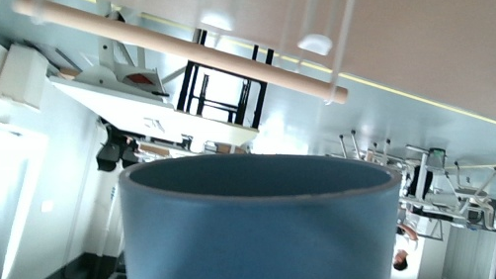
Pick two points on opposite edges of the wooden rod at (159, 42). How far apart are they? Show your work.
Physical span ~ 23.4 cm
Edge pixels: (14, 2), (331, 91)
Span in the image = sqrt((331 - 14)**2 + (91 - 2)**2) = 329 px
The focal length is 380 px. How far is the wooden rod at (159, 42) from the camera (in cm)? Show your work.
Depth = focal length * physical span / span in the image = 380 * 23.4 / 329 = 27.0 cm
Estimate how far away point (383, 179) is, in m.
0.12
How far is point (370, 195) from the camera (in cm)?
8.4
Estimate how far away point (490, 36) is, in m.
0.49
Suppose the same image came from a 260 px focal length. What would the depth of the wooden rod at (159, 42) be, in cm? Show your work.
Depth = focal length * physical span / span in the image = 260 * 23.4 / 329 = 18.5 cm
